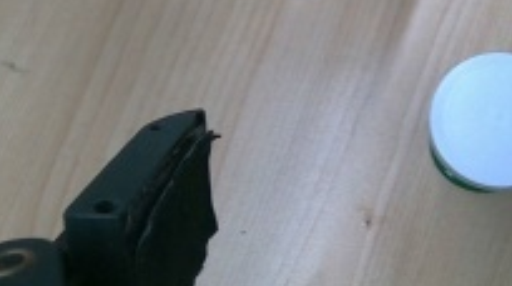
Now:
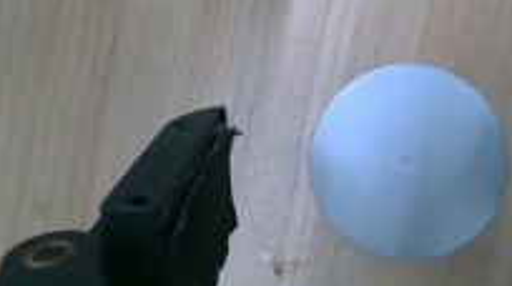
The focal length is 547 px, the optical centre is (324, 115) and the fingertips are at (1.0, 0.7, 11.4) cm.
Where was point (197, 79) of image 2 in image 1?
[328, 69]
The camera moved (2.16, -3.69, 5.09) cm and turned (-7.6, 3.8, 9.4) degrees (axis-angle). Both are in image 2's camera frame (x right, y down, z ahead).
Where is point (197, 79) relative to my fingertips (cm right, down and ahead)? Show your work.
In image 1: (328, 69)
Lens distortion: small
With the camera's turn undone = (328, 69) rotated by (7.6, -3.8, -9.4) degrees = (278, -2)
Parallax in x = 278 - 197 = 81 px
Pixels from centre = 278 - 324 = -46 px
Depth = (focal length * move right - pixels from centre * move ahead) / parallax = (547 * 2.16 - (-46) * 5.09) / 81 = (1181.52 - (-234.14)) / 81 = 1415.66 / 81 = 17.5 cm
Right of the camera = (x - centre x) * depth / focal length = (197 - 324) * 17.5 / 547 = -4.1 cm
Down from the camera = (y - centre y) * depth / focal length = (79 - 115) * 17.5 / 547 = -1.2 cm
From the fingertips = (right, down, depth) - fingertips = (-4.1, -1.2, 17.5) - (1.0, 0.7, 11.4) = (-5.1, -1.9, 6.1) cm
Between the fingers? no
